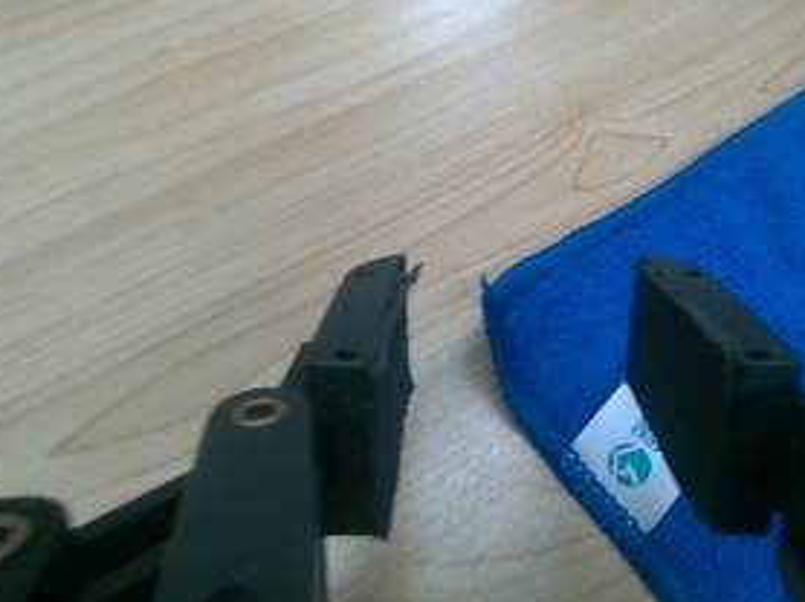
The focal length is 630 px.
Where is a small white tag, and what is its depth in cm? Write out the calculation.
Position in the image: (615, 444)
Edge pixels: (596, 413), (670, 502)
Apparent span = √((670 − 596)² + (502 − 413)²) = 116 px
True span ≈ 2.2 cm
Depth = focal length × true span / apparent span = 630 × 2.2 / 116 = 11.9 cm
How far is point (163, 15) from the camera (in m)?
0.179
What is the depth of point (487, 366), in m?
0.134
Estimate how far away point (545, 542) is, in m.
0.117
